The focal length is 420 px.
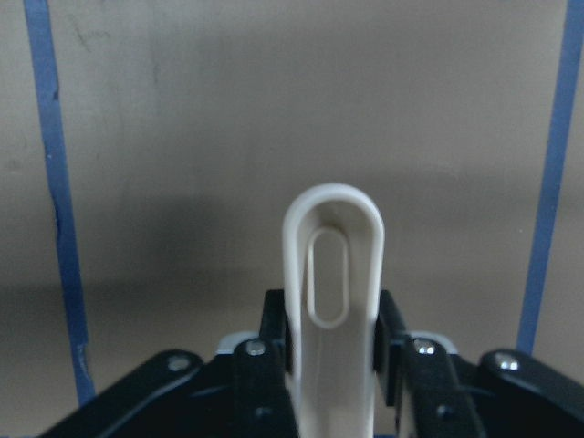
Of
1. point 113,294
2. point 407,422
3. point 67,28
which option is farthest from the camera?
point 113,294

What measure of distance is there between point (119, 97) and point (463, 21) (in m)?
0.156

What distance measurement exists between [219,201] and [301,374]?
87 millimetres

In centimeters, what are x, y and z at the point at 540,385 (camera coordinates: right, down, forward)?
(5.5, 3.8, 9.5)

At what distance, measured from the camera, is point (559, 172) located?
0.662 ft

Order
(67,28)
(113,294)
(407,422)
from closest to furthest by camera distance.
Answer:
1. (407,422)
2. (67,28)
3. (113,294)

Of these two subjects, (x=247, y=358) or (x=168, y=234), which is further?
(x=168, y=234)

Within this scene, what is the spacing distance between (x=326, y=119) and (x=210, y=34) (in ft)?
0.206

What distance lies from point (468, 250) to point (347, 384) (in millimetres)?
93

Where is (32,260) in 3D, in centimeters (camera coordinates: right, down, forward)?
(-12.8, 2.1, 20.5)

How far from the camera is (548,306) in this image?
0.216 m

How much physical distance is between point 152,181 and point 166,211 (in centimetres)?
1.5

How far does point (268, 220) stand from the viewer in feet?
0.667

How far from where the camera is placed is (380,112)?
0.194 meters

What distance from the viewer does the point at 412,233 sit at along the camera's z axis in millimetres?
206

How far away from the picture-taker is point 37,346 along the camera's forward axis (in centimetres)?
21.5

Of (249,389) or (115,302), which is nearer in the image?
(249,389)

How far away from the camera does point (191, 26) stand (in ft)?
0.603

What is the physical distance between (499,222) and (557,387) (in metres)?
0.125

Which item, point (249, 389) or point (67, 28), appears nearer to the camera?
point (249, 389)

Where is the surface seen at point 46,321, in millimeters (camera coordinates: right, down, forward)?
(-126, 52, 212)

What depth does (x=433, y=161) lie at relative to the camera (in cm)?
19.9

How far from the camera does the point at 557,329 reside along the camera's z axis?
0.720 ft
